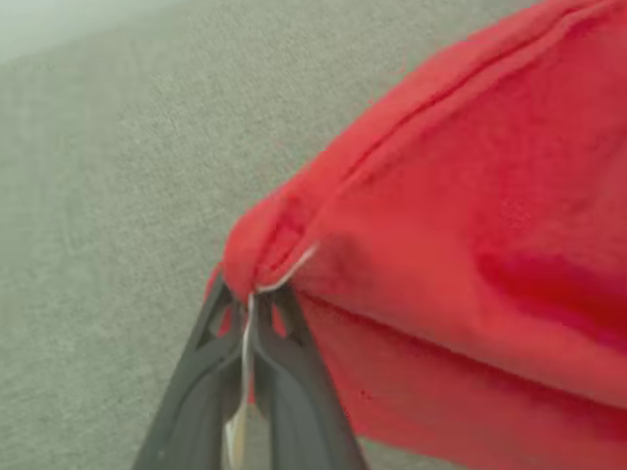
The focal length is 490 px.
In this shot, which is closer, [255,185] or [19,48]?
[255,185]

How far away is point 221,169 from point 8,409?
4.54 inches

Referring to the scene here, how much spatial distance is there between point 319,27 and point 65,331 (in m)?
0.188

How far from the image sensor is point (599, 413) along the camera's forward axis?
143mm

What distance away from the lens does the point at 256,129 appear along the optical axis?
0.207 m

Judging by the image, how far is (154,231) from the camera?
0.180 meters

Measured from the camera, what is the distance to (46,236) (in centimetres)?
17.9

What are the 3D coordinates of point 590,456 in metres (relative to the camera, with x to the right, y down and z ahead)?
(0.074, 0.060, 0.141)

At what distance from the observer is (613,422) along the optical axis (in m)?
0.143

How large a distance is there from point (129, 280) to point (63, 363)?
0.035 m

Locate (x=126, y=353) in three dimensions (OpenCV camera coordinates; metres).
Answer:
(-0.062, 0.040, 0.156)

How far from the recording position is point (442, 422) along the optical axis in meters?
0.141

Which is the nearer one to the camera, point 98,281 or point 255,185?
point 98,281

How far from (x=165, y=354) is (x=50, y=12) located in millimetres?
355

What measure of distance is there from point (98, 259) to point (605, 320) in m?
0.164

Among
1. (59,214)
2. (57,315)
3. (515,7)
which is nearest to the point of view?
(57,315)

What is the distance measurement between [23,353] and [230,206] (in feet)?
0.297

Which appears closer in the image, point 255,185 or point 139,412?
point 139,412

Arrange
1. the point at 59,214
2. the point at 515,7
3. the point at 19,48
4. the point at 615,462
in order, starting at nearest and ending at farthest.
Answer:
the point at 615,462 < the point at 59,214 < the point at 515,7 < the point at 19,48

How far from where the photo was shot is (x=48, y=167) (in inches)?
7.77

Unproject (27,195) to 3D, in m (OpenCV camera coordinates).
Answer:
(-0.121, -0.017, 0.190)

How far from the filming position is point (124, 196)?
0.617 ft

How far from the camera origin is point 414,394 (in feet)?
0.459
